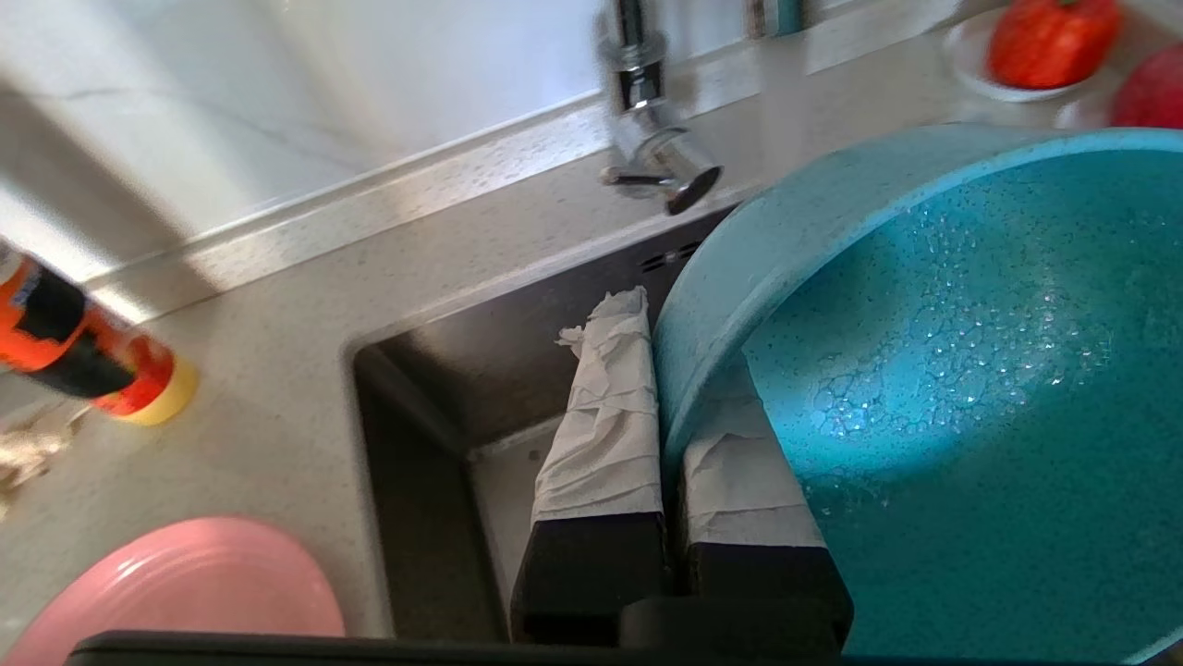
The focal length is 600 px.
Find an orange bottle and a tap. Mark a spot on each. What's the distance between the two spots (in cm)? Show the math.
Orange bottle: pixel (71, 345), depth ≈ 33.3 cm
Tap: pixel (671, 169), depth ≈ 36.6 cm
Gap in the image plane ≈ 35.8 cm
Depth gap = 36.6 − 33.3 = 3.3 cm
Distance = √(gap in the image plane² + depth gap²) = √(35.8² + 3.3²) = 36.0 cm
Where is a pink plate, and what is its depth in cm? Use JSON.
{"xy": [215, 574], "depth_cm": 34.1}
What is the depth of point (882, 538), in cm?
14.9
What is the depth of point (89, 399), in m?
0.362
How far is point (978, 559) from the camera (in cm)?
13.7
